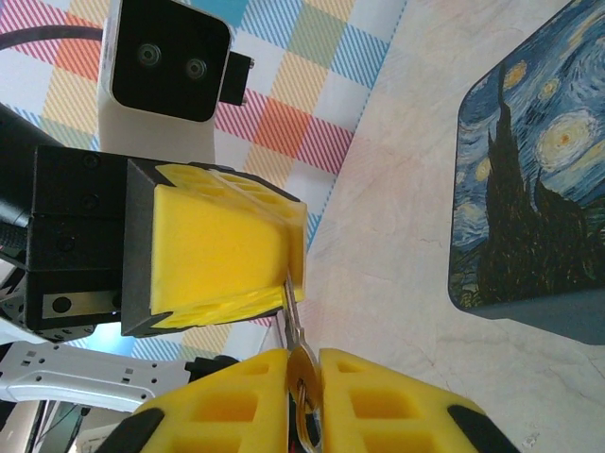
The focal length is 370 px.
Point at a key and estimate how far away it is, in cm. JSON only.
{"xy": [301, 379], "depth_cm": 9.0}
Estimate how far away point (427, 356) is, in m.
0.285
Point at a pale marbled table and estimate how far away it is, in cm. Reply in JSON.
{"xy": [397, 283], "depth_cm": 36.0}
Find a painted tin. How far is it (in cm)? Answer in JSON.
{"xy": [529, 189], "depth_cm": 14.5}
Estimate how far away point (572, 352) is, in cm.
18.4
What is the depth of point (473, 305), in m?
0.154
